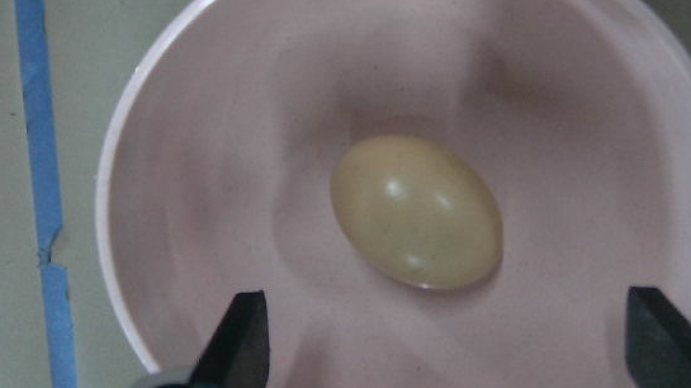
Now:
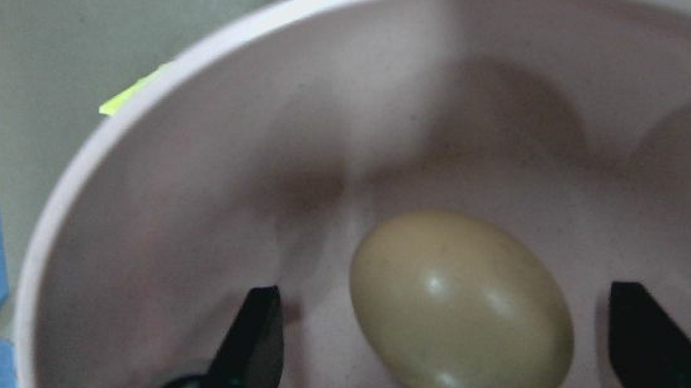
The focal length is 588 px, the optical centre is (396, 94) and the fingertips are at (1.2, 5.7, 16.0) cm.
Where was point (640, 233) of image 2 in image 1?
[551, 150]
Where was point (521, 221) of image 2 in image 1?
[464, 147]
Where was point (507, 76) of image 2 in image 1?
[444, 29]
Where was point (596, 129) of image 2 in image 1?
[512, 69]
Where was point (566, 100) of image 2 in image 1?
[488, 46]
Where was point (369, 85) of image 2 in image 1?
[342, 41]
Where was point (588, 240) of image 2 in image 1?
[516, 160]
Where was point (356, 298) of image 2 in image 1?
[335, 199]
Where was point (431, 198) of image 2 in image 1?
[395, 133]
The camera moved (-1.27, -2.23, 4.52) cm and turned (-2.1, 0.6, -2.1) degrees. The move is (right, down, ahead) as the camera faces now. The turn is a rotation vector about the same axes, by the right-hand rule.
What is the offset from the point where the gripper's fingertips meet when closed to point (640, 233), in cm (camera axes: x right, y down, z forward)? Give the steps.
In image 1: (551, 150)
Lens distortion: small
With the camera's turn undone = (551, 150) rotated by (2.1, -0.6, 2.1) degrees = (542, 134)
Shift in y = 134 - 233 = -99 px
Pixels from centre = 134 - 94 = 40 px
Depth = (focal length × move down - pixels from centre × move ahead) / shift = (588 × (-2.23) - 40 × 4.52) / (-99) = (-1311.24 - 180.8) / (-99) = -1492.04 / (-99) = 15.1 cm
Right of the camera = (x - centre x) × depth / focal length = (640 - 396) × 15.1 / 588 = 6.3 cm
Down from the camera = (y - centre y) × depth / focal length = (233 - 94) × 15.1 / 588 = 3.6 cm
Offset = (right, down, depth) - fingertips = (6.3, 3.6, 15.1) - (1.2, 5.7, 16.0) = (5.1, -2.1, -0.9) cm
Would the fingertips close on that exact spot? no
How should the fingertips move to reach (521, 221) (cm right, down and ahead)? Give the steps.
In image 1: (464, 147)
Lens distortion: small
With the camera's turn undone = (464, 147) rotated by (2.1, -0.6, 2.1) degrees = (456, 128)
Shift in y = 128 - 221 = -93 px
Pixels from centre = 128 - 94 = 34 px
Depth = (focal length × move down - pixels from centre × move ahead) / shift = (588 × (-2.23) - 34 × 4.52) / (-93) = (-1311.24 - 153.68) / (-93) = -1464.92 / (-93) = 15.8 cm
Right of the camera = (x - centre x) × depth / focal length = (521 - 396) × 15.8 / 588 = 3.4 cm
Down from the camera = (y - centre y) × depth / focal length = (221 - 94) × 15.8 / 588 = 3.4 cm
Offset = (right, down, depth) - fingertips = (3.4, 3.4, 15.8) - (1.2, 5.7, 16.0) = (2.2, -2.3, -0.2) cm
Would the fingertips close on that exact spot? no
